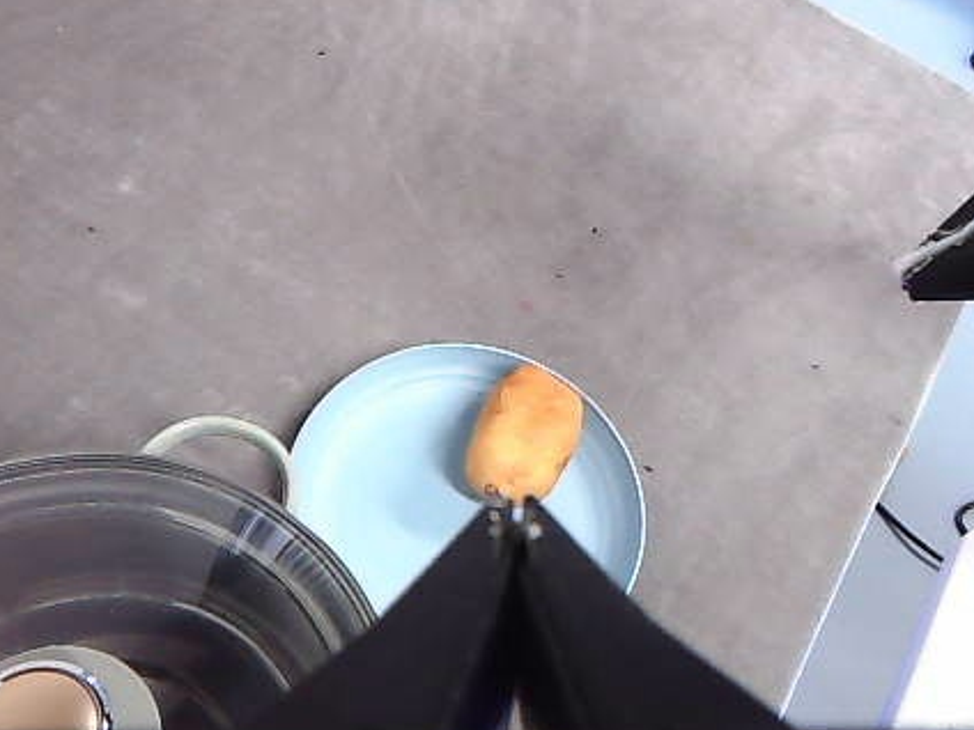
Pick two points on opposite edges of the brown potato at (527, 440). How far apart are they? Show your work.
Physical span ≈ 5.6 cm
Endpoints: (481, 417), (569, 461)
Span in the image = √((569 − 481)² + (461 − 417)²) = 98 px
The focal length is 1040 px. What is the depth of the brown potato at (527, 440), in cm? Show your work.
Depth = focal length × physical span ÷ span in the image = 1040 × 5.6 ÷ 98 = 59.4 cm
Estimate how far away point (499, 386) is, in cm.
61.0
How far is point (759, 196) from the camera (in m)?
0.769
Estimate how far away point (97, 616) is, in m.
0.449
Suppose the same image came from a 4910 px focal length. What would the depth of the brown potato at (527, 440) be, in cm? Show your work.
Depth = focal length × physical span ÷ span in the image = 4910 × 5.6 ÷ 98 = 280.6 cm
